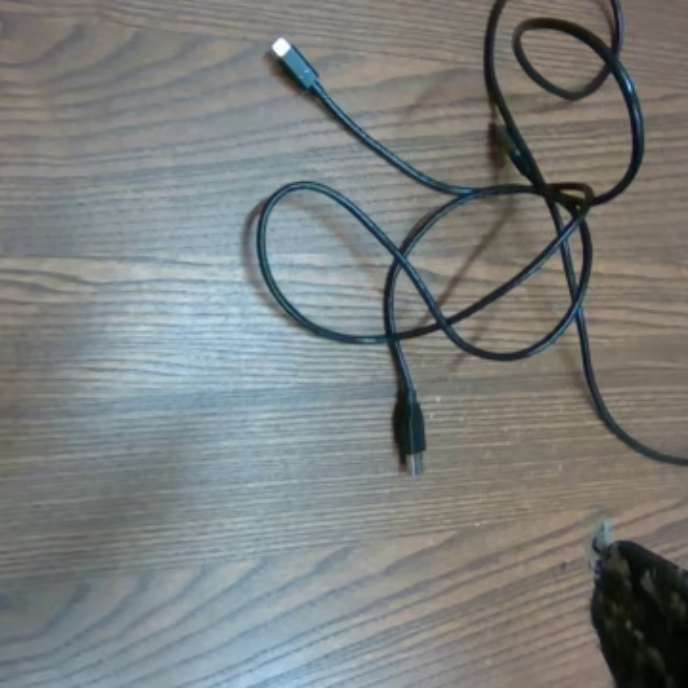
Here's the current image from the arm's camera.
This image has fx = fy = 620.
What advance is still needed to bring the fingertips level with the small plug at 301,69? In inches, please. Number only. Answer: 12.0
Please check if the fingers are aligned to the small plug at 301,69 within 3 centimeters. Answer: No.
